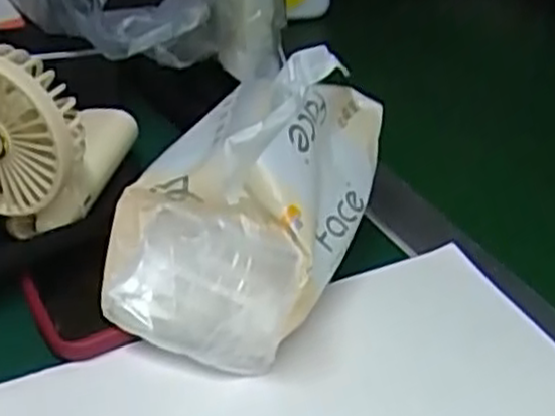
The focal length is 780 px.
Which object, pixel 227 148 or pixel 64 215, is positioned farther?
pixel 64 215

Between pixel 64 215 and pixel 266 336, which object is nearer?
pixel 266 336

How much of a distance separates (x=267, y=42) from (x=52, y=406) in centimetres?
36.2

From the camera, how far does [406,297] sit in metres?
0.403

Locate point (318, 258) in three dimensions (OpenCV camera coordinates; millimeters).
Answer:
(20, 25, 387)

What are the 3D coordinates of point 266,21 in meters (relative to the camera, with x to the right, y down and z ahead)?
(-0.009, -0.144, 0.602)

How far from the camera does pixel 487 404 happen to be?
0.366 meters

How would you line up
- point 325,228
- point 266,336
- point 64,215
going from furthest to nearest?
point 64,215 → point 325,228 → point 266,336

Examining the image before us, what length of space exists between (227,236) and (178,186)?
3.4 centimetres

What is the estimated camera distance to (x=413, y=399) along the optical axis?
0.365 metres

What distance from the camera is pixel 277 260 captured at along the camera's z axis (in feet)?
1.142

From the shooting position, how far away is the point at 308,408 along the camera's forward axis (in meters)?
0.361

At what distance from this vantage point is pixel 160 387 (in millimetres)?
362

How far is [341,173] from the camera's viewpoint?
1.399 feet

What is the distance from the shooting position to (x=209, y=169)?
1.241 ft

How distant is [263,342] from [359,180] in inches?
4.73

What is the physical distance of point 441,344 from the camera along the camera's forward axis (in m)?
0.380

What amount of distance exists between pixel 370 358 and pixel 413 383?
23mm

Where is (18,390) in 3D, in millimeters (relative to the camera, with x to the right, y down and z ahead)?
(-122, 86, 361)

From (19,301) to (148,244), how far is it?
2.81 inches

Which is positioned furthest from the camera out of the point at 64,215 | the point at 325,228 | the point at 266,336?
the point at 64,215

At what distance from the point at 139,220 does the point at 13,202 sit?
0.287 ft

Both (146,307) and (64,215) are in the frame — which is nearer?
(146,307)
